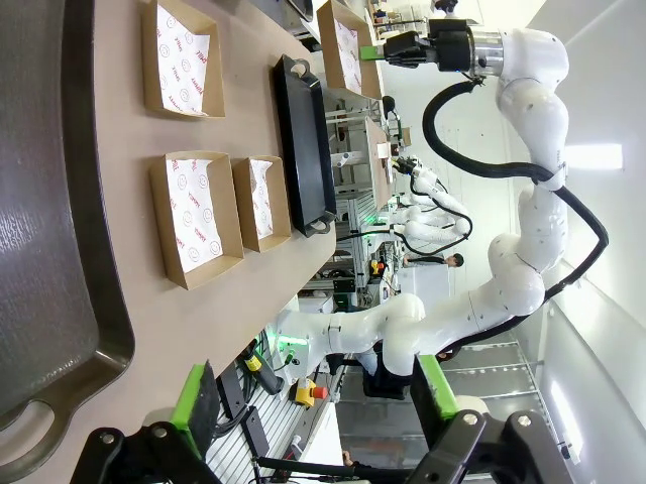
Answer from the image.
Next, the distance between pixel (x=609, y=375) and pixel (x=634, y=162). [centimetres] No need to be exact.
Roughly 166 cm.
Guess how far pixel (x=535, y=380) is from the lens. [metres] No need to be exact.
It's roughly 3.90 m from the lens.
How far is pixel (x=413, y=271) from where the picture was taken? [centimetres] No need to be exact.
Its depth is about 284 cm.
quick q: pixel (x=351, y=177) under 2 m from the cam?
No.
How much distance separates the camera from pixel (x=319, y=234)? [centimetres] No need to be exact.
Depth: 92 cm.
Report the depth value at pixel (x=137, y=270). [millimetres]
It's roughly 329 mm from the lens.
